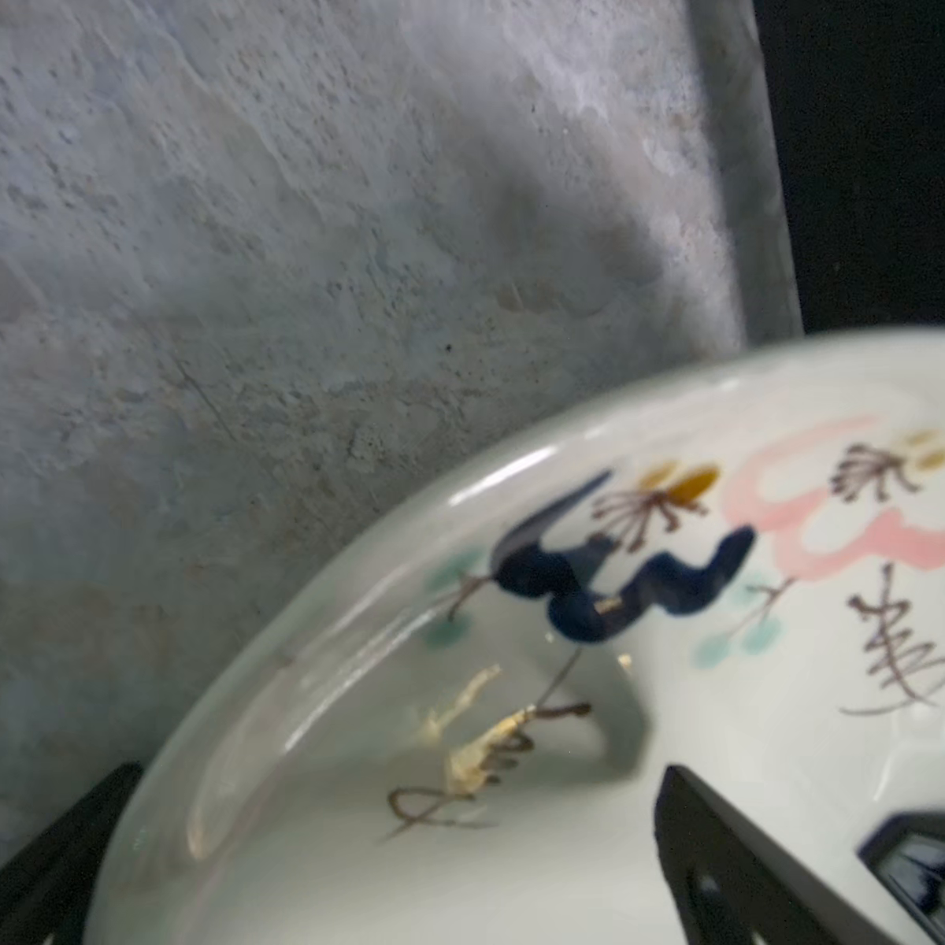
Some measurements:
The remaining forward travel before the fingers are even with the cream floral plate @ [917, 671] is 0.02 m.
Pointing the fingers straight at the cream floral plate calls for a shift of 0.11 m to the right and 0.01 m up.
